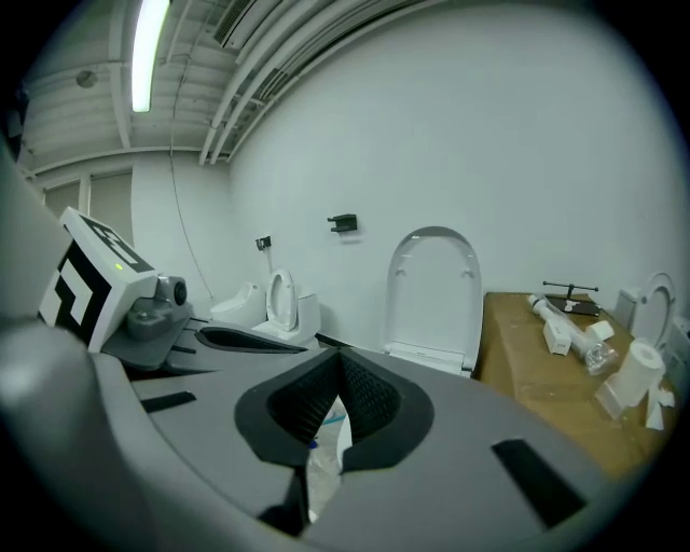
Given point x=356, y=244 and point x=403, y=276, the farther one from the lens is point x=356, y=244.
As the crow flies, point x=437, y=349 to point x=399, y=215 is 0.694 metres.
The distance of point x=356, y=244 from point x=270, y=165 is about 1.312 metres.
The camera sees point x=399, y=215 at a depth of 0.848 metres.
